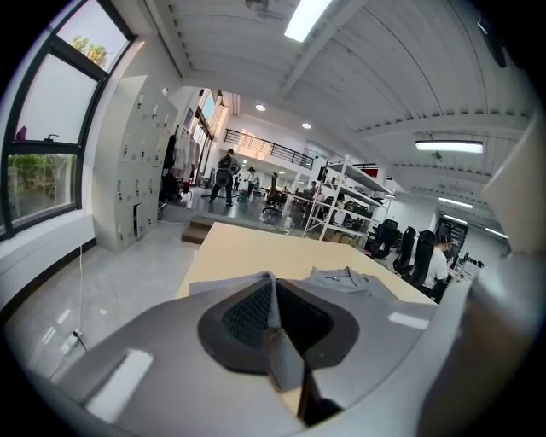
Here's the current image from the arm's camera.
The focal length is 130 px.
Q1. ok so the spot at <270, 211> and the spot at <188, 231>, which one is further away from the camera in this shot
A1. spot at <270, 211>

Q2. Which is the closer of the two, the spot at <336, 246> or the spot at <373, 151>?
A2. spot at <336, 246>

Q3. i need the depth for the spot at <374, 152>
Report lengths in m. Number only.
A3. 2.70

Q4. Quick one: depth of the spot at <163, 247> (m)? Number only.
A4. 1.34

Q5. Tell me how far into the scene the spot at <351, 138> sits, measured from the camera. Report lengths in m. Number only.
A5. 2.51

